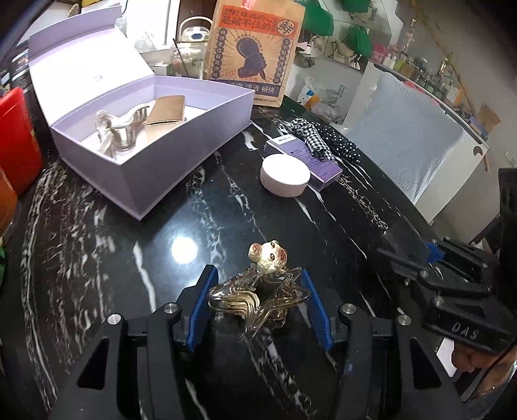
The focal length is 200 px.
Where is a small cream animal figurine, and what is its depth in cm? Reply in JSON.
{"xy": [270, 256], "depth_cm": 10.5}
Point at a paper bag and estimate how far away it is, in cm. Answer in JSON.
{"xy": [266, 53], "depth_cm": 26.0}
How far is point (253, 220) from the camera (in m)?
0.173
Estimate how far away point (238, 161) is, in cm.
22.1
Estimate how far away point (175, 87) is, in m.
0.276
